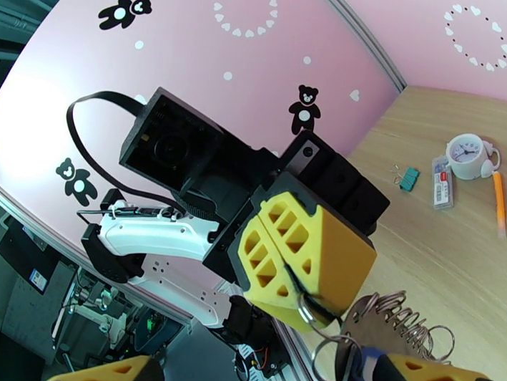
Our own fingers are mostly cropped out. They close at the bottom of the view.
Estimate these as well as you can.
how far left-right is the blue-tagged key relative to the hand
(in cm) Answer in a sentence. Lining my fingers up with the blue-tagged key takes a sideways move of 2.8 cm to the right.
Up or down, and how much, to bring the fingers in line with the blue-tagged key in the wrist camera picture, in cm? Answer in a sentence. The up/down move of the end effector in its own frame that lines it up with the blue-tagged key is 0.2 cm down.
